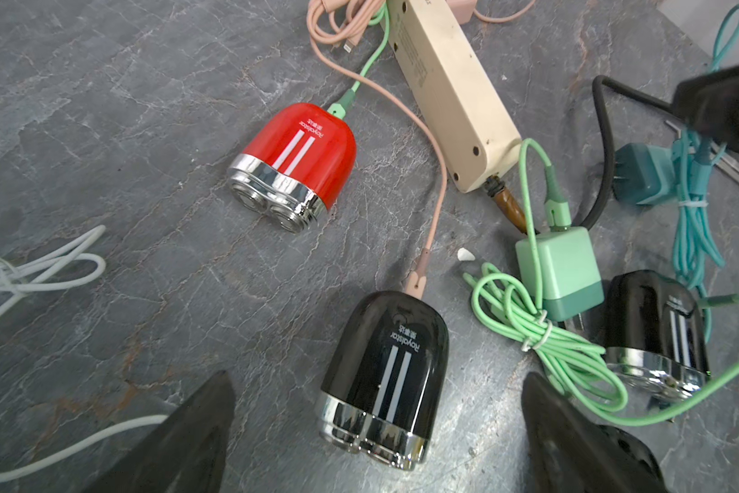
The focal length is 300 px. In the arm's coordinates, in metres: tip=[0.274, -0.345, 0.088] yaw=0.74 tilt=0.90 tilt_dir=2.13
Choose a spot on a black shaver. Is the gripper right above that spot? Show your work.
Black shaver: pixel (386, 363)
Going straight down, the gripper lands at: (361, 381)
Gap right in the image ≈ 0.011 m
Gap up in the image ≈ 0.008 m
Image right, in the arm's axes = (cos(yaw), sin(yaw)) = (cos(0.74), sin(0.74)) = (0.738, 0.674)
Image up, in the arm's axes = (-sin(yaw), cos(yaw)) = (-0.674, 0.738)
Move = gap right × image right + gap up × image up = 0.011 × (0.738, 0.674) + 0.008 × (-0.674, 0.738) = (0.003, 0.013) m
New position = tip + move = (0.274, -0.345) + (0.003, 0.013) = (0.277, -0.332) m
Length of the move = √(0.003² + 0.013²) = 0.013 m
Lined up (within 0.02 m)? 0.013 < 0.02, so yes
